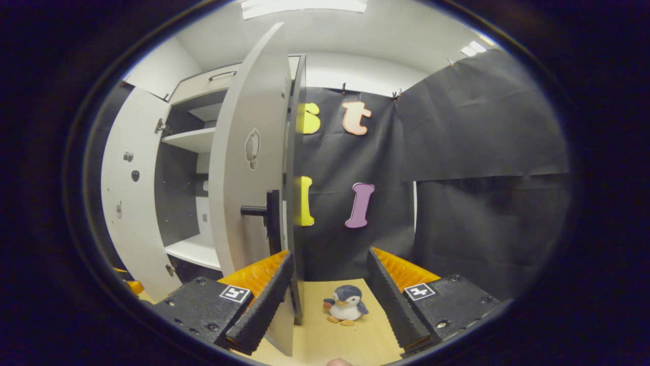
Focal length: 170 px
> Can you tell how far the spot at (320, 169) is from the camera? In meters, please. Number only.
0.913
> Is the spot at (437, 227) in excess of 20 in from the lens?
Yep
